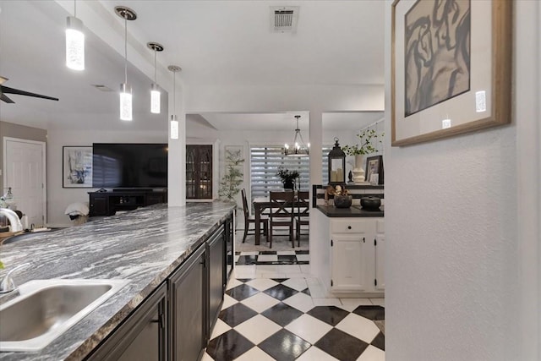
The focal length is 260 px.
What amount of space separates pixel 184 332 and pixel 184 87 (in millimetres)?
2889

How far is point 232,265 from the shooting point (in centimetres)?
316

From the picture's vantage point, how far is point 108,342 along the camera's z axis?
75 centimetres

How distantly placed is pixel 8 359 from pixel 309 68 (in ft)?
9.77

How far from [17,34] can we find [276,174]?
488 centimetres

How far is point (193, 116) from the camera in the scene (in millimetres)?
4949

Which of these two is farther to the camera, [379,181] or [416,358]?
[379,181]

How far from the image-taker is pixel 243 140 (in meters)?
6.28

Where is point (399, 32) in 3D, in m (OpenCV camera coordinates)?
(0.46, -0.53, 0.93)

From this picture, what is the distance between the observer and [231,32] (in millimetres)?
2107

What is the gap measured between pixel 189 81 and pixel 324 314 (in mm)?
2997

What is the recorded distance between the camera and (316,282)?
3.11m

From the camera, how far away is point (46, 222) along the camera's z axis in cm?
602

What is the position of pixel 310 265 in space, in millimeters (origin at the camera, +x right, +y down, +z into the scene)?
(518, 1102, 3355)

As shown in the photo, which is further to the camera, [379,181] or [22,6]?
[379,181]

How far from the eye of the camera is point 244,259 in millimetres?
3959

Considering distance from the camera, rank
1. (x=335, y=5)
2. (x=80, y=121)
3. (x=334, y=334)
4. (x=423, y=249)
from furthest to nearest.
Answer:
(x=80, y=121), (x=334, y=334), (x=335, y=5), (x=423, y=249)

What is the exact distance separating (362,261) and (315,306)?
25.5 inches

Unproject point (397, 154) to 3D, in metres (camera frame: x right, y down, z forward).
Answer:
(0.48, -0.10, 0.99)

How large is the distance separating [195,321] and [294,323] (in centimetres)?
102

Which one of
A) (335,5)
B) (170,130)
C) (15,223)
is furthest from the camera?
(170,130)

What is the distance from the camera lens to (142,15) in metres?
1.89

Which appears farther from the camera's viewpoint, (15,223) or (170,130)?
(170,130)
